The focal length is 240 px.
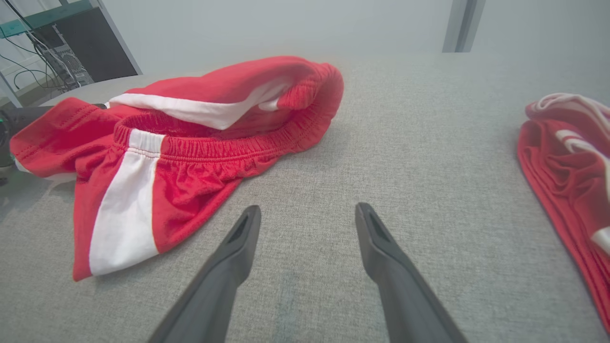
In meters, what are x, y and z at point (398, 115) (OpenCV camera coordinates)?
(0.088, -0.052, 0.220)

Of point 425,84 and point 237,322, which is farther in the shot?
point 425,84

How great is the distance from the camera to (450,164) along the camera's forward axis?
0.17 meters

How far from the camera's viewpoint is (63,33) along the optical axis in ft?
2.96

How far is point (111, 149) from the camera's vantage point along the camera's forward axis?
0.530 ft

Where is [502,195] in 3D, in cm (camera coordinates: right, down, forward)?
(12.8, 1.6, 14.9)

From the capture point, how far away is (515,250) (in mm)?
124

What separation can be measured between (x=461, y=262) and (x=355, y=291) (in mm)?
59

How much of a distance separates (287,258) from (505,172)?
0.524 feet

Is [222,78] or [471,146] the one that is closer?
[222,78]

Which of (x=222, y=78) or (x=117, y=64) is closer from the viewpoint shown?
(x=222, y=78)

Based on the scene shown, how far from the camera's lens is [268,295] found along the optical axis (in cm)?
12.8

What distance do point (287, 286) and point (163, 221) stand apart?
8.6 cm

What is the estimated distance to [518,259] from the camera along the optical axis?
12.1cm

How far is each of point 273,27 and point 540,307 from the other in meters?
0.71

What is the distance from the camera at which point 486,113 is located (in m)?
0.21

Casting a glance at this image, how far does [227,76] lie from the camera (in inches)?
5.77

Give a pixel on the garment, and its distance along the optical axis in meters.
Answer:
(191, 157), 0.168 meters
